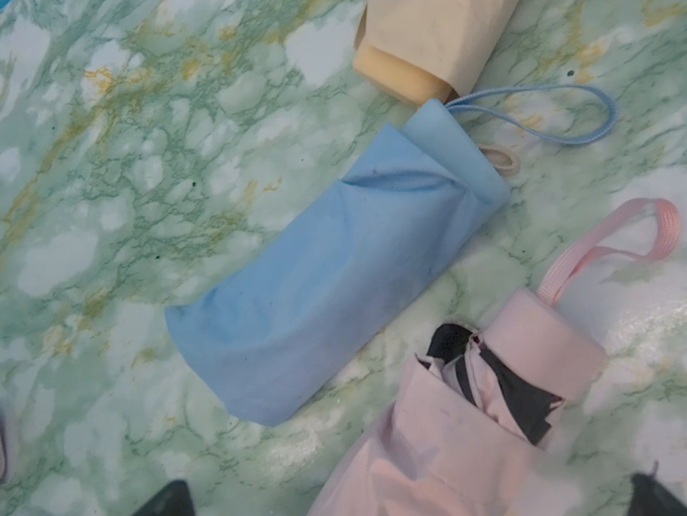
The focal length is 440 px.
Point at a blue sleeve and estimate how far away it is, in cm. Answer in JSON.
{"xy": [338, 274], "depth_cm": 18.4}
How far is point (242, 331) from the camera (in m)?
0.195
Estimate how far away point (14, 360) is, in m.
0.307
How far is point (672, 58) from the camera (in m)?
0.196
